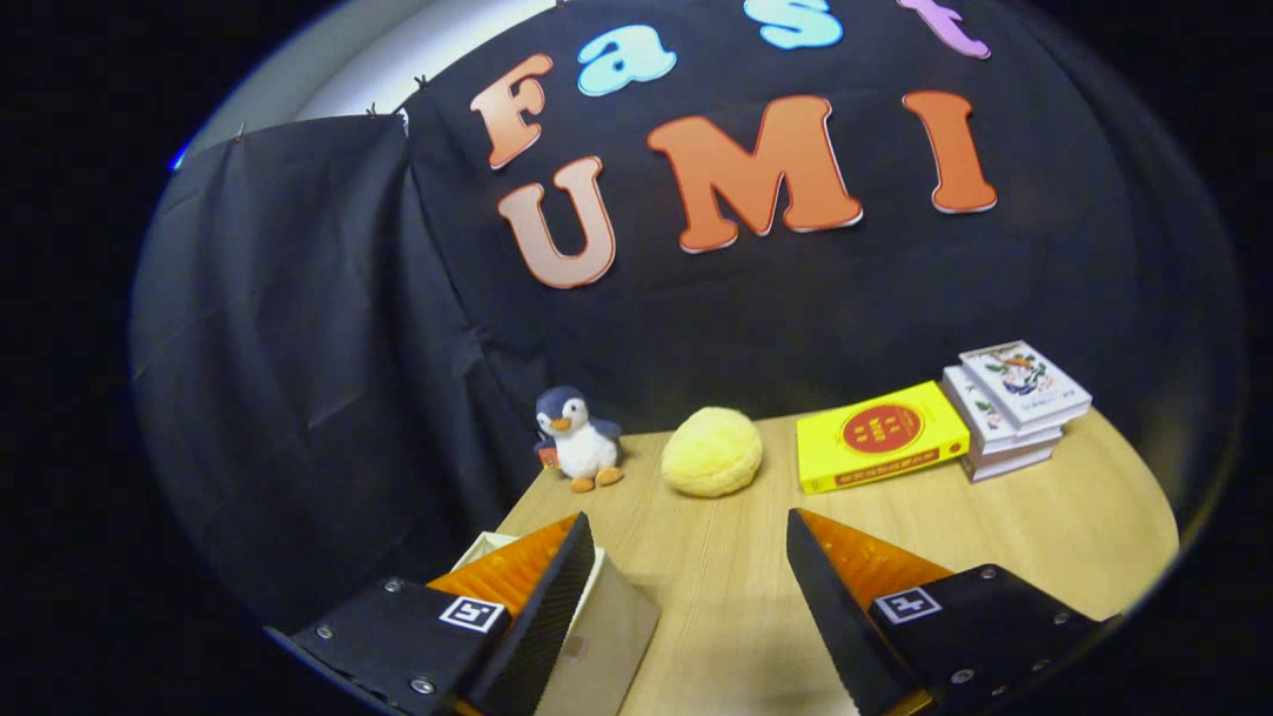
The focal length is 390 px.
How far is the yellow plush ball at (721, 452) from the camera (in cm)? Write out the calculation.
Actual size ≈ 15.6 cm
Edge pixels: (662, 452), (762, 452)
Apparent size = 762 - 662 = 100 px
Distance from the camera = focal length × actual size / apparent size = 390 × 15.6 / 100 = 60.8 cm
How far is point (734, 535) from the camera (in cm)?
49.6
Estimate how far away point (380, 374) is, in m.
0.787
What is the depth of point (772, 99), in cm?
54.6
